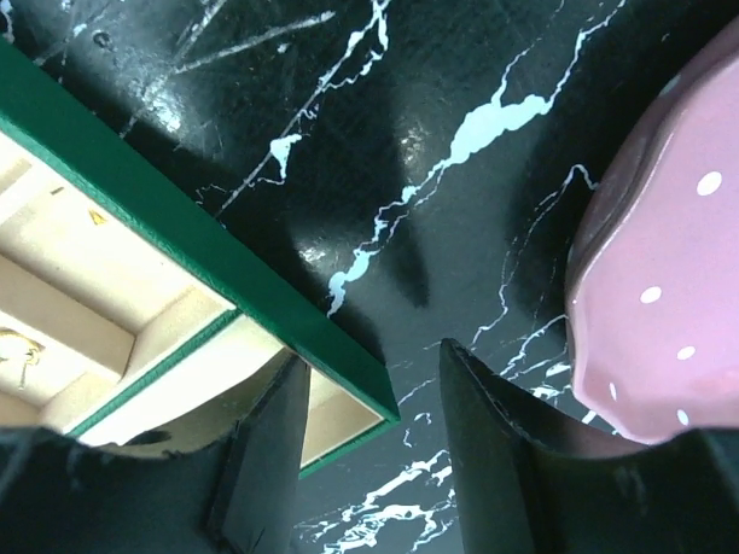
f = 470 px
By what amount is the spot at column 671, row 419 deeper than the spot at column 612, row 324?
1.3 inches
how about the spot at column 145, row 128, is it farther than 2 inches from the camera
yes
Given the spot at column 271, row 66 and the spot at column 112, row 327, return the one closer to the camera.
the spot at column 271, row 66
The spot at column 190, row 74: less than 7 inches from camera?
yes
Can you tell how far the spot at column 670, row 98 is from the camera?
4.3 inches
